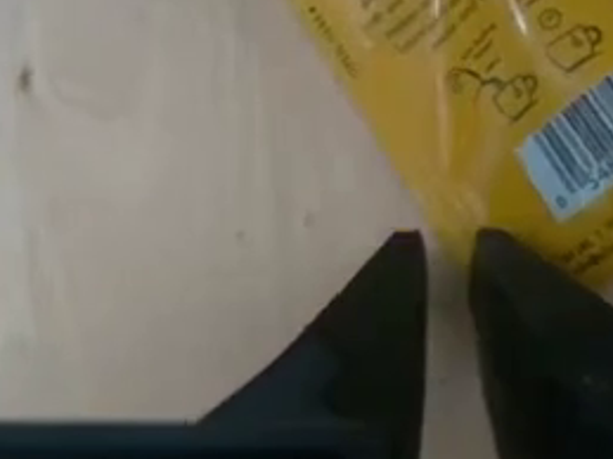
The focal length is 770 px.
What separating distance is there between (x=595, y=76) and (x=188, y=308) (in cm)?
6.9

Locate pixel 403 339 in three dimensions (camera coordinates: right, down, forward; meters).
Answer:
(0.010, 0.011, 0.082)

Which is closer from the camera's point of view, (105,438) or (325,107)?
(105,438)

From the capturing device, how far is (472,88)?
0.324 ft

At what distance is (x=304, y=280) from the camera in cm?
11.5

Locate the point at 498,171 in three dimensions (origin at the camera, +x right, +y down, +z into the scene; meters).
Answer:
(0.025, -0.008, 0.097)

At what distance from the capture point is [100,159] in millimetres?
130

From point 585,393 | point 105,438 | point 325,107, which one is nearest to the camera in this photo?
point 105,438

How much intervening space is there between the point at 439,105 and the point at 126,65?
57 millimetres

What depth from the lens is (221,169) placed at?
0.121 metres

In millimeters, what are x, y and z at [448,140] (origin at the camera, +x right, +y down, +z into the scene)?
(19, -12, 101)

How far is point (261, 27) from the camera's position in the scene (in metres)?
0.121

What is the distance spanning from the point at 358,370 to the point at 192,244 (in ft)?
0.189

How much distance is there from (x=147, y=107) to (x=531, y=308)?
0.073 meters

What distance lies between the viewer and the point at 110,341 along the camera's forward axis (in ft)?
0.412

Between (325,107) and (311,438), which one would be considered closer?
(311,438)

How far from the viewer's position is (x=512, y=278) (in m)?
0.091

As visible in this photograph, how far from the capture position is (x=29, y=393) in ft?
0.427

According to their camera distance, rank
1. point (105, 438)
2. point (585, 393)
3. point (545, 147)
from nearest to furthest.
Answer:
point (105, 438) → point (585, 393) → point (545, 147)

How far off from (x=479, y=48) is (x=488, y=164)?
1.5cm

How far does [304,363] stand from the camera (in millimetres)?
71

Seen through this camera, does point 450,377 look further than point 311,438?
Yes
